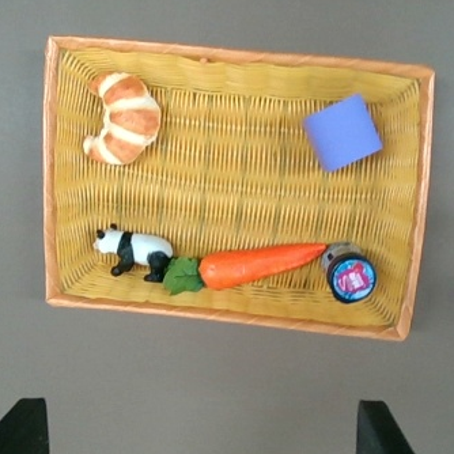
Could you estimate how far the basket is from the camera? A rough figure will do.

60 cm.

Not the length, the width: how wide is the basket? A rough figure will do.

28 cm.

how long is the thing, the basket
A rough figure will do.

40 cm.

